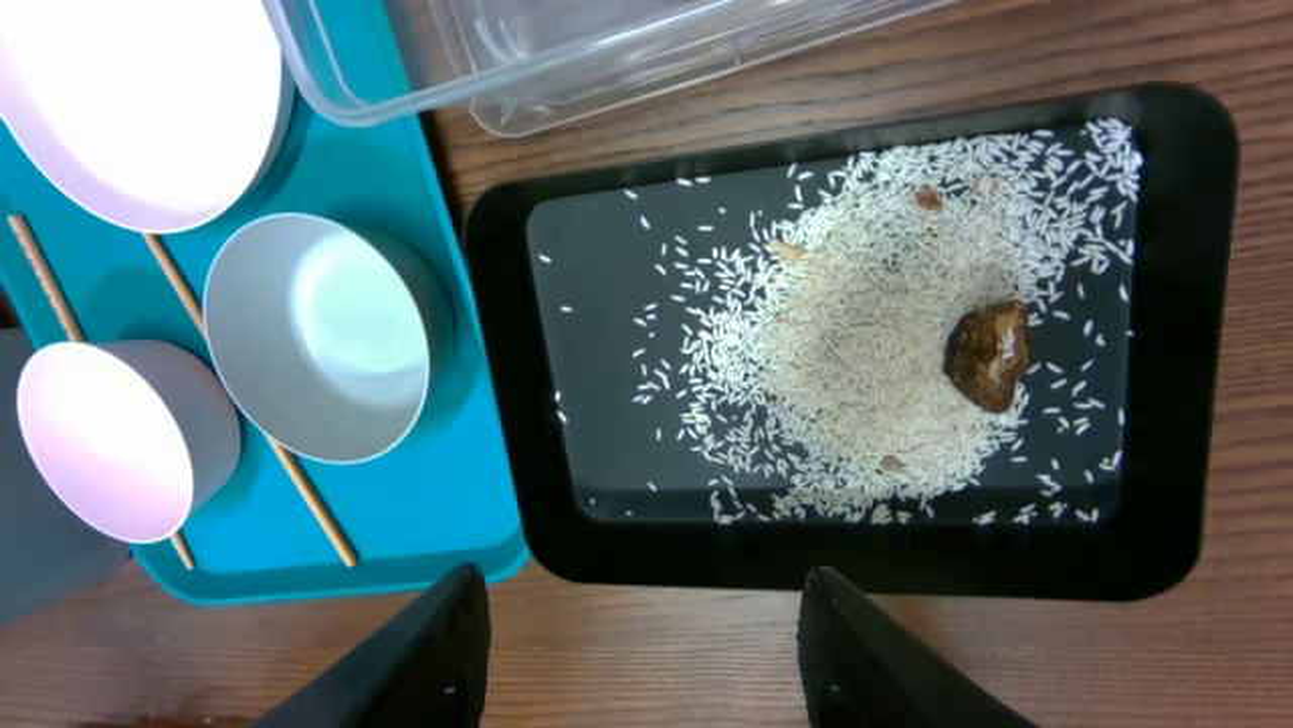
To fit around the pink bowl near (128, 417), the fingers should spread 11.7 centimetres.
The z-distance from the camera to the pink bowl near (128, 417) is 38.4 centimetres.
